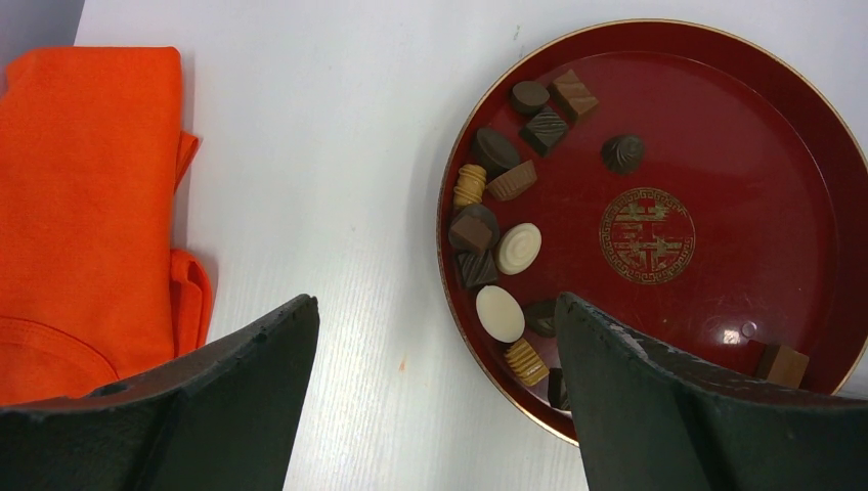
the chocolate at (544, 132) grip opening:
28 mm
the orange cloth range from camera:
290 mm
